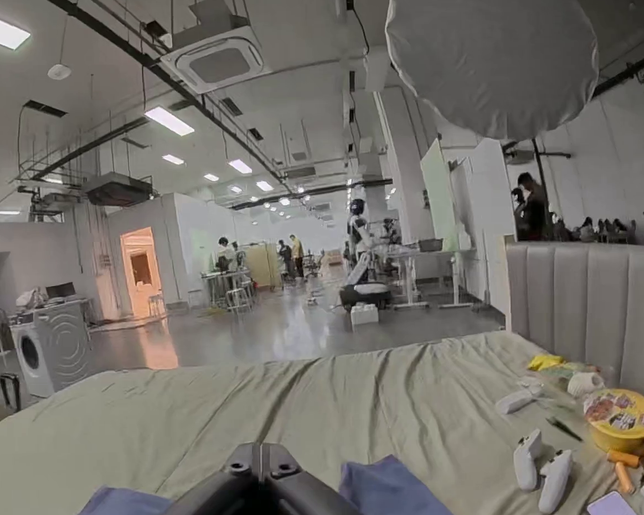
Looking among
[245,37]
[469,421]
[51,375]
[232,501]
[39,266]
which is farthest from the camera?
[39,266]

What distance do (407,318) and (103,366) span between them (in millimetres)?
3721

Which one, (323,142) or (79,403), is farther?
(323,142)

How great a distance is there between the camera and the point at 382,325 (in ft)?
11.211

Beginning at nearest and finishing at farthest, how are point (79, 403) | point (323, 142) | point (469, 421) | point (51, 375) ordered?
point (469, 421) → point (79, 403) → point (51, 375) → point (323, 142)

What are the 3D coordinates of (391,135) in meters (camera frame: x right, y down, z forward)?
(1.403, -2.386, 5.909)

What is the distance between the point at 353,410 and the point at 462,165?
373.0cm

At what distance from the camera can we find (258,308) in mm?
5670

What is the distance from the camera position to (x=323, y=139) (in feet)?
26.605

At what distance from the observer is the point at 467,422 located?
59.3 cm

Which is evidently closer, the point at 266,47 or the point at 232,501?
the point at 232,501

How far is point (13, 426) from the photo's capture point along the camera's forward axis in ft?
1.978

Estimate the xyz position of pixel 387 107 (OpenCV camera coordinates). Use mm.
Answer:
(1399, -3020, 5910)

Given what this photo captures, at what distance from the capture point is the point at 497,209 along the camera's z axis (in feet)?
9.098

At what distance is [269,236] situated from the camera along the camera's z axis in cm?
767.3

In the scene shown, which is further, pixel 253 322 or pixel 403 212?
pixel 403 212

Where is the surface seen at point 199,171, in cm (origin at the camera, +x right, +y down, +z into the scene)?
(-311.2, -234.3, 769.1)

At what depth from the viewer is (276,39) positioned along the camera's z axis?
510.4cm

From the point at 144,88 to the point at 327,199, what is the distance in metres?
4.797

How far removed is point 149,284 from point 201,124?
410.7 centimetres

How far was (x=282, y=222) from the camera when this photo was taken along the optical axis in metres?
7.683

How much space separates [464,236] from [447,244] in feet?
0.805

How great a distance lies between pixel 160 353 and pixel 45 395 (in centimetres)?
162.4
